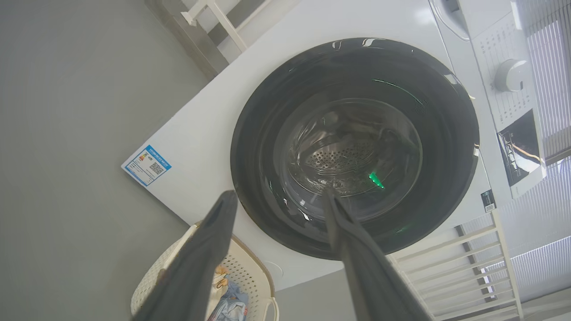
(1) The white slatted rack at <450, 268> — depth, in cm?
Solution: about 177.7 cm
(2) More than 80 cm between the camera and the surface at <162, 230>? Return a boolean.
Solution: false
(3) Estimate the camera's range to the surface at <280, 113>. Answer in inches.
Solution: about 16.0 in
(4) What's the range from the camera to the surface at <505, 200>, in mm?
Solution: about 494 mm
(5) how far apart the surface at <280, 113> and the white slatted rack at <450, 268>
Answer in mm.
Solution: about 2131 mm
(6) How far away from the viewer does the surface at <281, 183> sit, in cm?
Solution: about 50.4 cm
